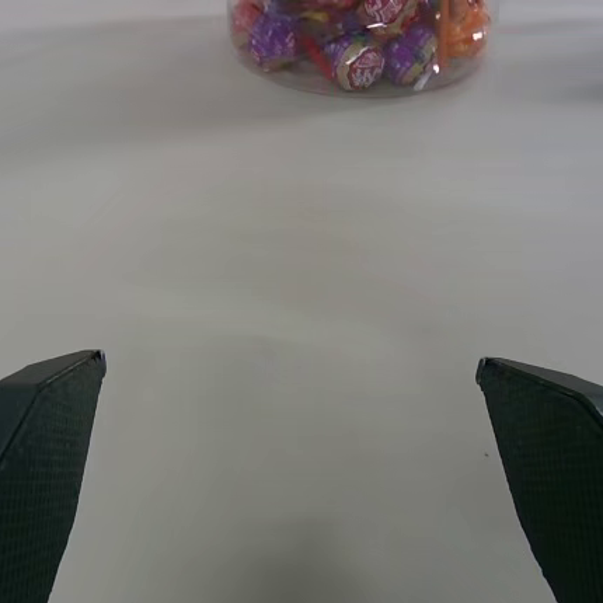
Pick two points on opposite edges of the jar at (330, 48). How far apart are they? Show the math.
True size ≈ 13.2 cm
Edge pixels: (237, 48), (484, 48)
Size in pixels = 484 − 237 = 247 px
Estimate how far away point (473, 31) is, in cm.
27.2
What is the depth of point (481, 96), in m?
0.29
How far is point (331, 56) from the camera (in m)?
0.28
